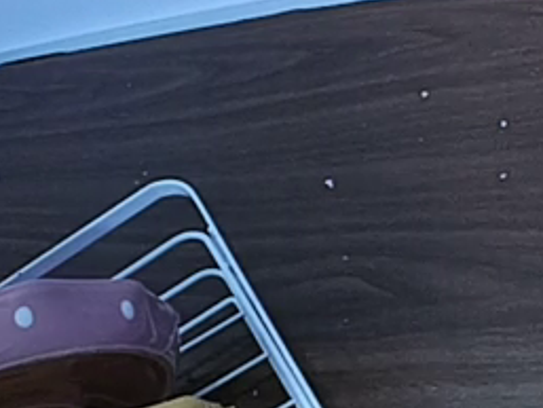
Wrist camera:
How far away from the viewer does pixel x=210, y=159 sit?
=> Pixel x=210, y=159 sits about 49 centimetres away.
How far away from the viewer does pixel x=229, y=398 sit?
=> Pixel x=229, y=398 sits about 38 centimetres away.
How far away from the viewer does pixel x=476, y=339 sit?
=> Pixel x=476, y=339 sits about 36 centimetres away.
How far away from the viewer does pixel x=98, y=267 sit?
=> Pixel x=98, y=267 sits about 47 centimetres away.
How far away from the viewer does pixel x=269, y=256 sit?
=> Pixel x=269, y=256 sits about 43 centimetres away.
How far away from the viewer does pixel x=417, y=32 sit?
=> Pixel x=417, y=32 sits about 48 centimetres away.
